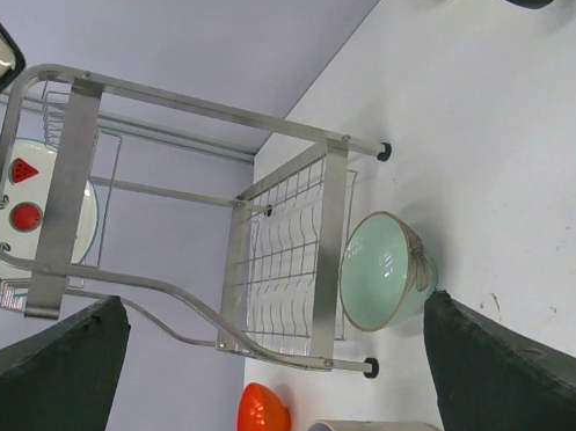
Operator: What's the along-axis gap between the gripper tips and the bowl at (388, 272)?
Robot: Along the tool axis, the bowl at (388, 272) sits beyond the tool tip by 9.0 in.
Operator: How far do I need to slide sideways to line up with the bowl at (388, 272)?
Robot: The horizontal offset in the image from the tool tip to the bowl at (388, 272) is 4.6 in right.
